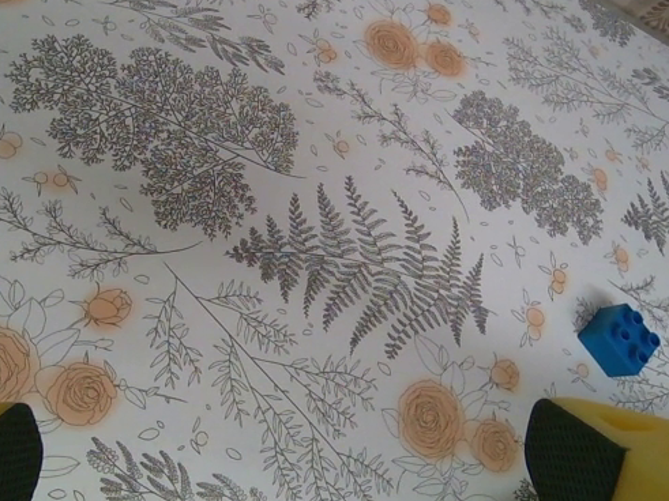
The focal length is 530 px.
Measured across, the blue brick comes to 1.4 in.
